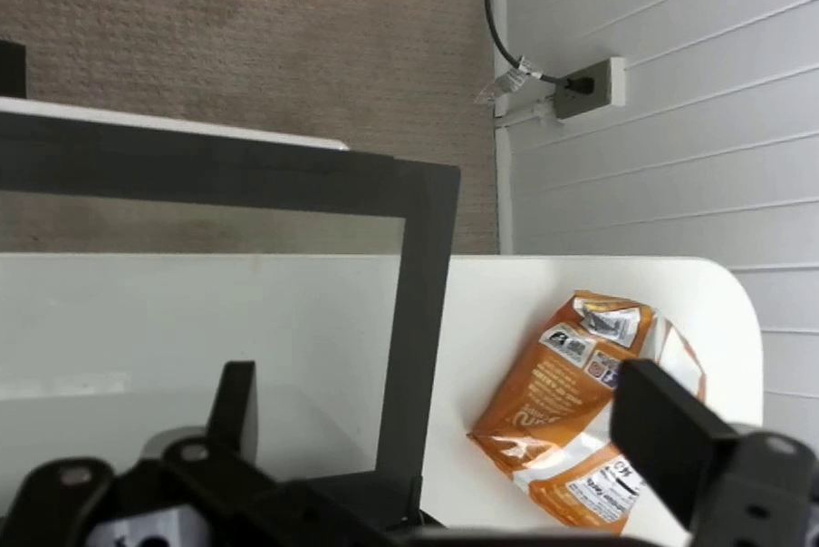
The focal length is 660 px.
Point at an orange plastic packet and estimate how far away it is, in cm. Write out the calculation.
Pixel: (542, 426)
Edge pixels: (533, 500), (654, 310)
Size in pixels = √((654 - 533)² + (500 - 310)²) = 225 px
Physical size ≈ 12.8 cm
Depth = focal length × physical size / size in pixels = 660 × 12.8 / 225 = 37.5 cm
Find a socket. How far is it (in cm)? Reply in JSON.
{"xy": [578, 104], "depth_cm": 116.3}
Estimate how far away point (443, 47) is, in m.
1.300
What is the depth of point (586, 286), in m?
0.427
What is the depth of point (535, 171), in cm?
130.1
